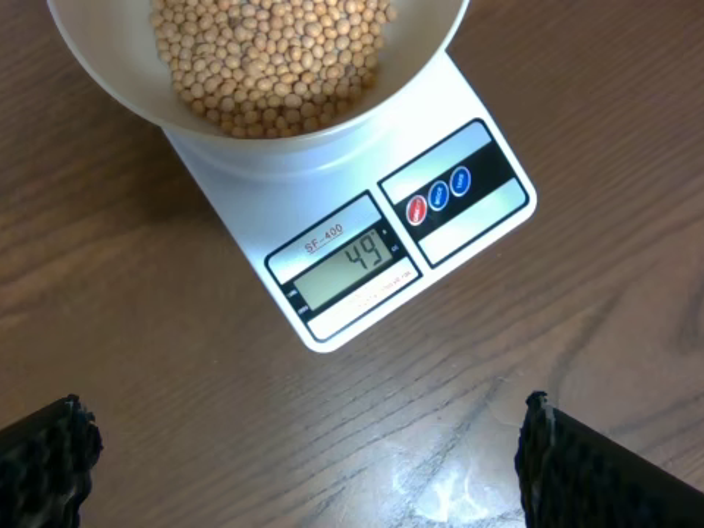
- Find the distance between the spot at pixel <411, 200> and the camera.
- Around 10 inches.
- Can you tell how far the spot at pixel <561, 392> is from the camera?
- Around 11 inches.
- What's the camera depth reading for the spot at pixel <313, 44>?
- Around 9 inches.
